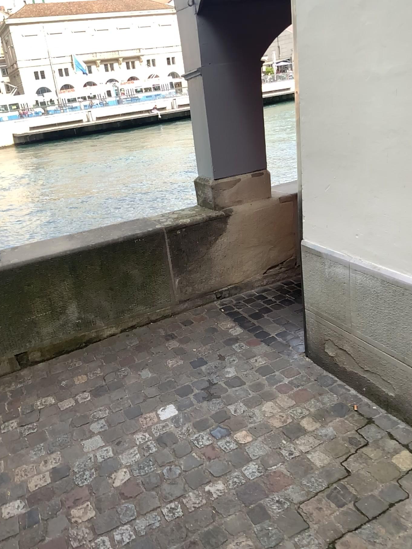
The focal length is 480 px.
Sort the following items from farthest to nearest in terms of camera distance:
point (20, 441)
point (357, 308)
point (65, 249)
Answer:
point (65, 249) > point (20, 441) > point (357, 308)

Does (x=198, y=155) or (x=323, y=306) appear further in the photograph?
(x=198, y=155)

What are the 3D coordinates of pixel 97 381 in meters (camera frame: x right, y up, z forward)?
(-0.66, -0.64, 2.90)

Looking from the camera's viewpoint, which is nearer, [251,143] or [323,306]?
[323,306]

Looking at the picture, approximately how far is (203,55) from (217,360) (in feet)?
6.69

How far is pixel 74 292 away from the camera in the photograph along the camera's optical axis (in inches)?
127

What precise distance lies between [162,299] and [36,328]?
0.90 m

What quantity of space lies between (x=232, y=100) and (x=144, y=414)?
223 cm

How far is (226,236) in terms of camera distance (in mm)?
3623

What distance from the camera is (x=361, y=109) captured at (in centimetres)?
194

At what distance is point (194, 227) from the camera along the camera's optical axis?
11.5 feet

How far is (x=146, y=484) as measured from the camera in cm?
206

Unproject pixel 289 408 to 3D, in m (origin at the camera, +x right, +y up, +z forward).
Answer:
(0.42, -0.67, 2.41)

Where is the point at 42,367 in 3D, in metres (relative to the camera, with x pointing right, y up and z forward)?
(-1.07, -0.61, 3.14)

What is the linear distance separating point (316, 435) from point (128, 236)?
6.01 feet

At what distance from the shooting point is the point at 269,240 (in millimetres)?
3802

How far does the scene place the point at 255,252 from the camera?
149 inches

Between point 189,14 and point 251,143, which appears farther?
point 251,143

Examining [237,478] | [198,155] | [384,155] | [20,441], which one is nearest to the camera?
[384,155]

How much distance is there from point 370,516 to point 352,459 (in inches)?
11.4

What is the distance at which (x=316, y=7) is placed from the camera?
2076mm

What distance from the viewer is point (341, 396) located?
2.43 m

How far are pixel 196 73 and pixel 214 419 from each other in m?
2.28
